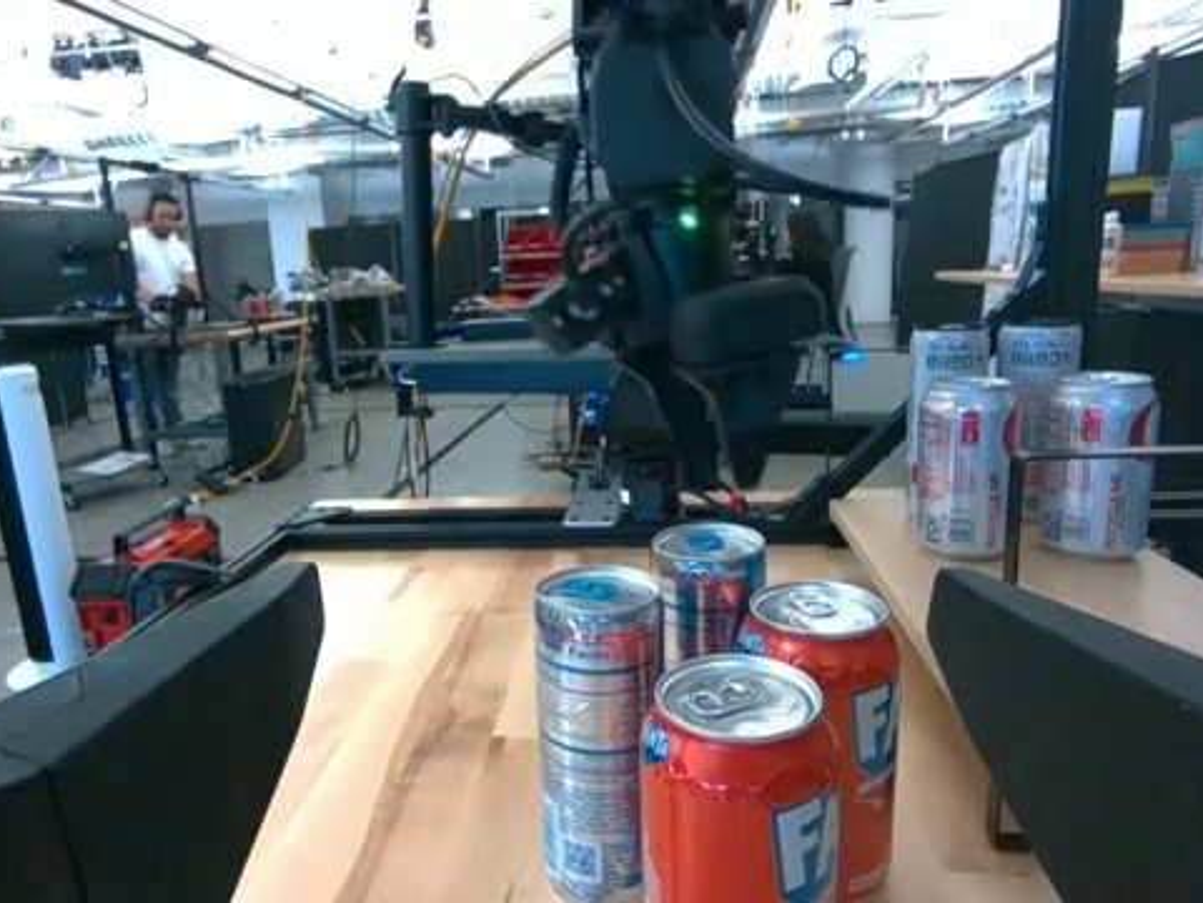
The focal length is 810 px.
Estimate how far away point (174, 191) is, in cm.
498.4
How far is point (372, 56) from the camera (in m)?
4.862
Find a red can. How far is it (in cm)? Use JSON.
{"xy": [740, 753], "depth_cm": 24.2}
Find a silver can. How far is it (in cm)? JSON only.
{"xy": [1104, 402], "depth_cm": 53.9}
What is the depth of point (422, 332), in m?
1.305
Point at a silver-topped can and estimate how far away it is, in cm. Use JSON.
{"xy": [708, 555], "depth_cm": 36.4}
